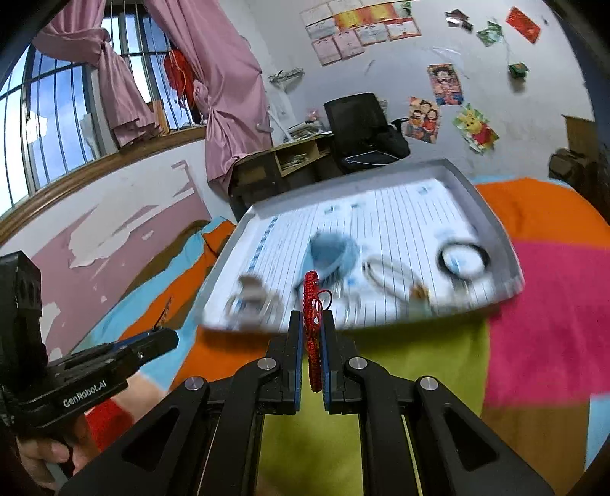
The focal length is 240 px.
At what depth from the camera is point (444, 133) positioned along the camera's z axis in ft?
4.813

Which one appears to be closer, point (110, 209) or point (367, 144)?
point (110, 209)

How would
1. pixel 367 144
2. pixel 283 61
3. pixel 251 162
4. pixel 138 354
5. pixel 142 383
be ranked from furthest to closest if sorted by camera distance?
pixel 283 61, pixel 367 144, pixel 251 162, pixel 142 383, pixel 138 354

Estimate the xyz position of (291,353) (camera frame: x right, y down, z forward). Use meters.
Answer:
(-0.006, 0.035, 0.080)

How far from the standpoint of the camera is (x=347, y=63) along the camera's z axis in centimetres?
145.2

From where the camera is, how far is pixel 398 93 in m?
1.449

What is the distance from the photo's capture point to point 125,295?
68.2 centimetres

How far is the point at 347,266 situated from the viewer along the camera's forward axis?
0.240 m

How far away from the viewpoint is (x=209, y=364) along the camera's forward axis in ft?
0.827

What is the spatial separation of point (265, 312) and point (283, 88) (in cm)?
227.8

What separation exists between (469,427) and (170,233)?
3.644ft

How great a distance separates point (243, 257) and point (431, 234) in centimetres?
26.5

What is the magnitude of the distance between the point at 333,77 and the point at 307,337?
217.7 cm

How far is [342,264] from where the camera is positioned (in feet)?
0.768

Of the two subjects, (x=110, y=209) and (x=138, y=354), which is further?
(x=110, y=209)

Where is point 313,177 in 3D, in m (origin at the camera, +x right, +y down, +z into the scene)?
(0.063, -0.742, 2.080)

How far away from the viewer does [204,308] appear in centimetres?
27.3

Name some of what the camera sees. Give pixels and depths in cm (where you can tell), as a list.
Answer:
- black chair (362, 122): 152.7 cm
- black ring (463, 258)
- desk (282, 160): 113.3 cm
- tray (489, 216): 18.3 cm
- pale clip (250, 292): 24.1 cm
- barred window (57, 115)
